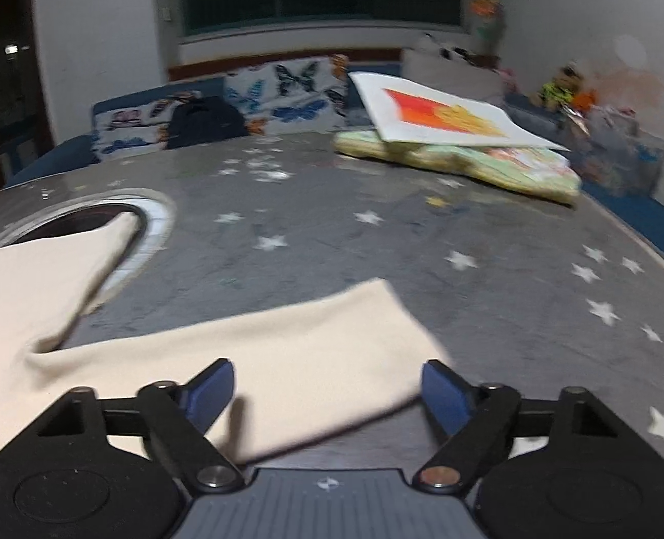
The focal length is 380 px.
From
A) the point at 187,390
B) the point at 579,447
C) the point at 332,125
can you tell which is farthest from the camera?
the point at 332,125

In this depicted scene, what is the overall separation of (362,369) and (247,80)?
1.782 metres

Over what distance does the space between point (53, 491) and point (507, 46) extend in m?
2.511

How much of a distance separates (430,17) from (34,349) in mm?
2932

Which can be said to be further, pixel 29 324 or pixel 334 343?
pixel 29 324

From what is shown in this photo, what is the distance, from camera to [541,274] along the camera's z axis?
233mm

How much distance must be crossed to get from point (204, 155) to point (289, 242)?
319 millimetres

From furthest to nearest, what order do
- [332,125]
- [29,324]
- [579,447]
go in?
[332,125]
[29,324]
[579,447]

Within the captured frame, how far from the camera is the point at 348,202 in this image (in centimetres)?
34.2

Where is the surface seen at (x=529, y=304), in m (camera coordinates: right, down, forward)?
(0.120, 0.021, 0.208)

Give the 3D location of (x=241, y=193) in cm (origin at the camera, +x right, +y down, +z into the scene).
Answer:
(-9.3, -7.8, 37.6)

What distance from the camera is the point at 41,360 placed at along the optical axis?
164mm

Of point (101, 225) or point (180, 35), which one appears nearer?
point (101, 225)

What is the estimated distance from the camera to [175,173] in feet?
1.505

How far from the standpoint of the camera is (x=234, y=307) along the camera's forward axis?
223 mm

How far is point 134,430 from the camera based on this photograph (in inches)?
3.22

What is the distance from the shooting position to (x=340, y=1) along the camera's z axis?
2.151m

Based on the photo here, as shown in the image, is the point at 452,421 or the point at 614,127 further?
the point at 614,127

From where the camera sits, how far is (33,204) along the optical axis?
44.2cm

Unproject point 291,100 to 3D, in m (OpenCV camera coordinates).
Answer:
(-0.188, -0.788, 1.642)

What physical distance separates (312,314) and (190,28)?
8.936ft

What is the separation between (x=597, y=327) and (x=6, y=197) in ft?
2.792

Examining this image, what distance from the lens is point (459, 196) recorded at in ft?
1.134
